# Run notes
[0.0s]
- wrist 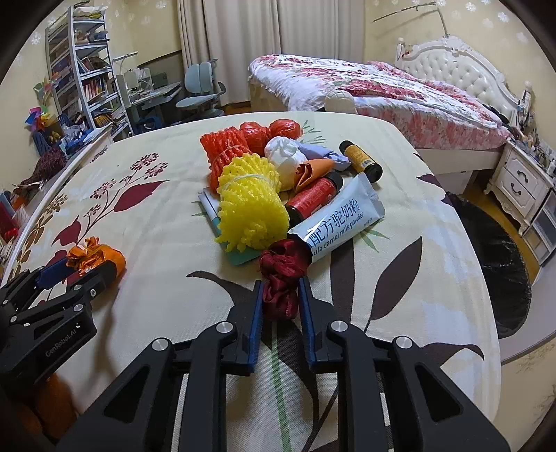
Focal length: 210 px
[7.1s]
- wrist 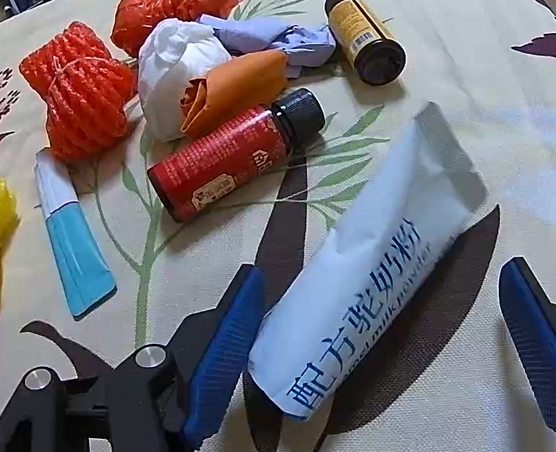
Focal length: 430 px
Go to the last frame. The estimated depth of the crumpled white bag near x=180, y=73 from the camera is 16.5 centimeters.
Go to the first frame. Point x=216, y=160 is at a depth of 18.0 centimeters.
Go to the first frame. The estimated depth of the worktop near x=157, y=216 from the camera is 19.3 centimeters.
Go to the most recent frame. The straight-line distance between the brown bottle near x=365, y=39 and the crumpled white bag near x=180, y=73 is 8.0 centimeters.
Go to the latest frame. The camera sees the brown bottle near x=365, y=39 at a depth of 16.4 centimeters.
